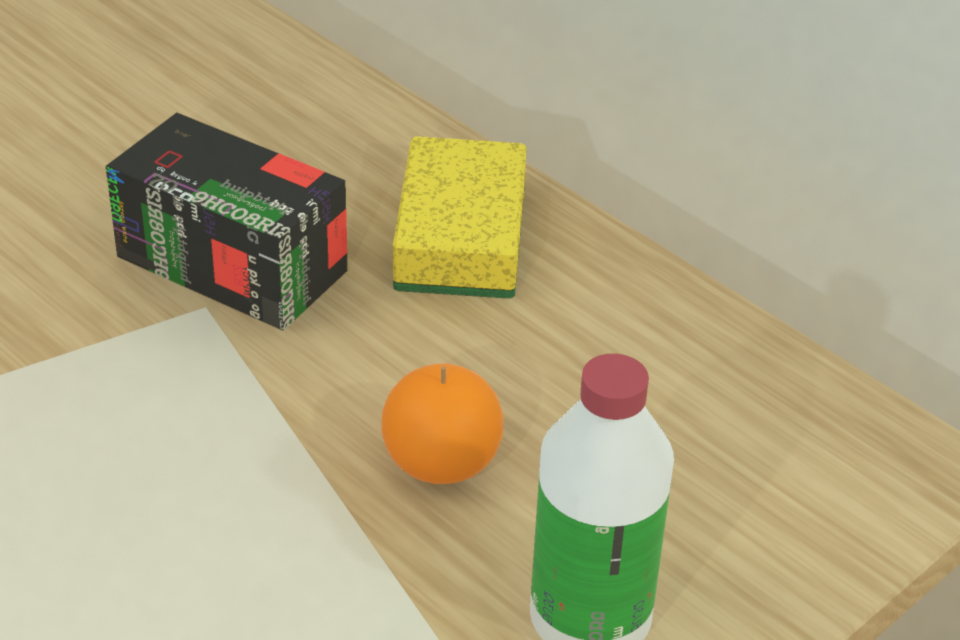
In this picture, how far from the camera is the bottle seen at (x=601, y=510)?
Estimated at 33.1 inches.
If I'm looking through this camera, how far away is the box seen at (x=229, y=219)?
That's 41.6 inches.
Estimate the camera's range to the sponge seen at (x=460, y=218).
Roughly 44.0 inches from the viewpoint.
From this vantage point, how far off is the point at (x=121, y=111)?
Its depth is about 49.4 inches.
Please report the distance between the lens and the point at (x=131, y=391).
Looks like 41.2 inches.
